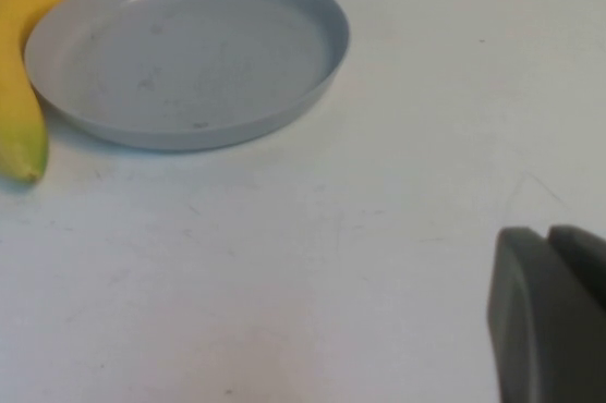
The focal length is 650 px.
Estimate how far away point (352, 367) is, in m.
0.23
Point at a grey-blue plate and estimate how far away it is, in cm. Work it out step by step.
Location: (189, 55)
Edge pixels: (25, 56), (343, 56)
Apparent span = 343 - 25 = 318 px
Real span ≈ 16.4 cm
Distance = focal length * real span / apparent span = 650 * 16.4 / 318 = 33.5 cm
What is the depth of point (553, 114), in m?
0.34
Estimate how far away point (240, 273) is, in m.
0.26
